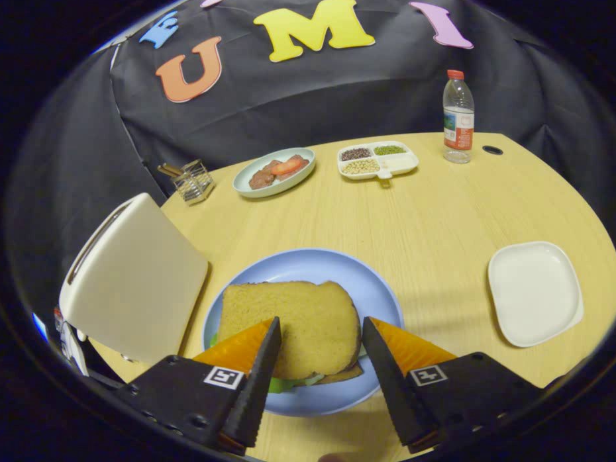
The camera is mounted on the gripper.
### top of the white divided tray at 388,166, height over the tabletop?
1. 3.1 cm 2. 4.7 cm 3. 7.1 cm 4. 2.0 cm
4. 2.0 cm

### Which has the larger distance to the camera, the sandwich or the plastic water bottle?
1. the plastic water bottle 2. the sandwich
1. the plastic water bottle

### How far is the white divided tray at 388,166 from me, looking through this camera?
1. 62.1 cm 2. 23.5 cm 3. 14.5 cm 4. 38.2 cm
4. 38.2 cm

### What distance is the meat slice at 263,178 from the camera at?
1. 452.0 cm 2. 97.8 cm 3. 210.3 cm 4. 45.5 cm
4. 45.5 cm

